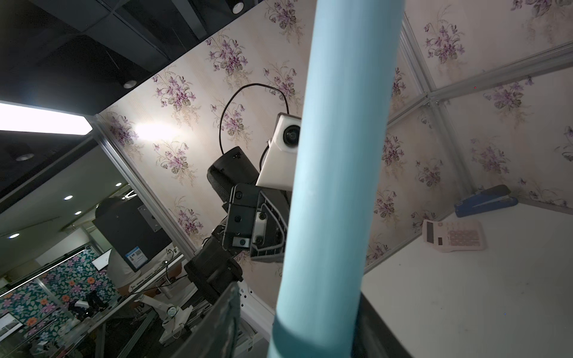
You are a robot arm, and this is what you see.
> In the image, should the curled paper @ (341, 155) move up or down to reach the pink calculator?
down
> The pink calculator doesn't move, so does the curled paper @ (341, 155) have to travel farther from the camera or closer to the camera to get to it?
farther
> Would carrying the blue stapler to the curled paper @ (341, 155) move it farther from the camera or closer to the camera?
closer
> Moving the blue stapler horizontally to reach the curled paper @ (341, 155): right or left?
left
